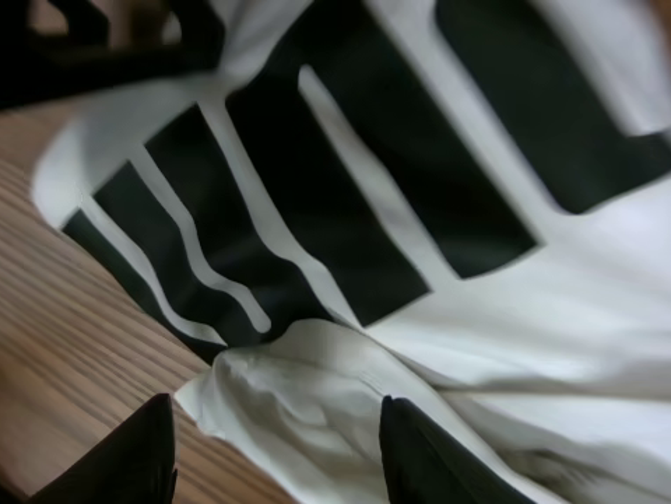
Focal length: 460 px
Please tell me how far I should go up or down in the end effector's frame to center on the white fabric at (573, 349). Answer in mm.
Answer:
You'd move 21 millimeters down.
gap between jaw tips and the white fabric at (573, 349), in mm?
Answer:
110 millimeters from the fingertips.
